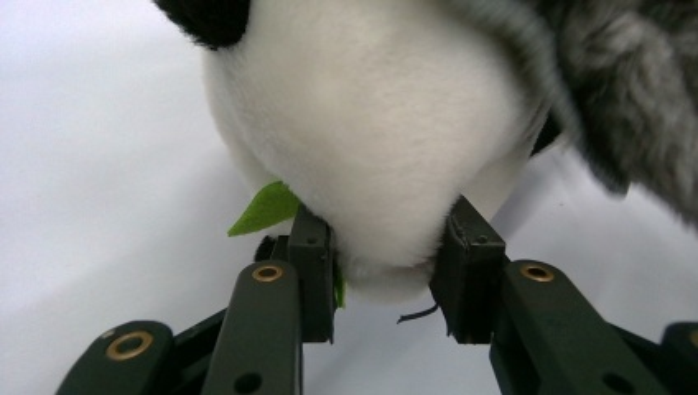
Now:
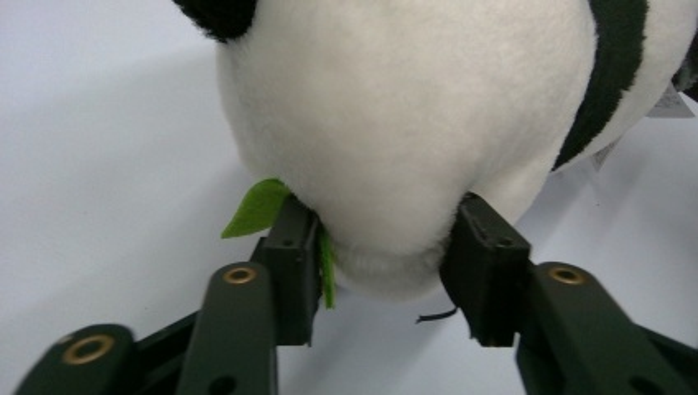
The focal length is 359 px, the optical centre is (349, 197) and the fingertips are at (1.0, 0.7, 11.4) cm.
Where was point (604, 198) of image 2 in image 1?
[567, 198]
